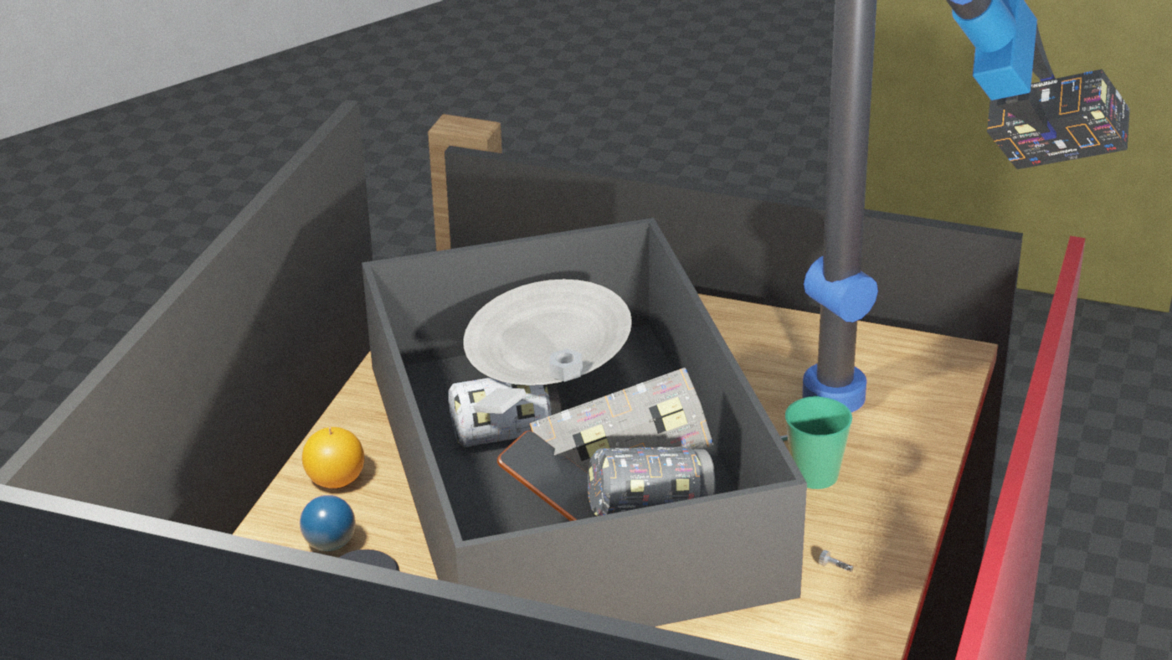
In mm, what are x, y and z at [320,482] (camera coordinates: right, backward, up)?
(-330, -2484, -189)

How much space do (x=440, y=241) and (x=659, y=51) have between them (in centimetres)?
147.9

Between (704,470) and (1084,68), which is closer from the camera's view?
(704,470)

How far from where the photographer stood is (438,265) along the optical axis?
2653 mm

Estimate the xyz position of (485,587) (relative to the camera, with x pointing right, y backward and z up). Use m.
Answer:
(-0.110, -2.191, -0.282)

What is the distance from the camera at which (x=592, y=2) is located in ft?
17.98

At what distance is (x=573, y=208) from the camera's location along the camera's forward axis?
9.561 feet

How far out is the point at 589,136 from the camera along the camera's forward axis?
15.895 feet

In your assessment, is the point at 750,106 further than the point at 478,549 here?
Yes

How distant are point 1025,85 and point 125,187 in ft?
8.93

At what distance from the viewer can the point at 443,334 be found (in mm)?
2716

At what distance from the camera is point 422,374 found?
270.7 centimetres

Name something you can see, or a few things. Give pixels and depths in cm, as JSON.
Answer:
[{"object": "phone", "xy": [548, 475], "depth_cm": 234.6}, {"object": "jar", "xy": [647, 477], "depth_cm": 228.2}]

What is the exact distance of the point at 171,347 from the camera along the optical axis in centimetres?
247.6

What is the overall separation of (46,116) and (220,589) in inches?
133.58

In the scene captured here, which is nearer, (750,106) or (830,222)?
(830,222)

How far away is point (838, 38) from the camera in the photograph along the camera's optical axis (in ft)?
7.67

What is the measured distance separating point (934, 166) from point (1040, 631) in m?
1.15
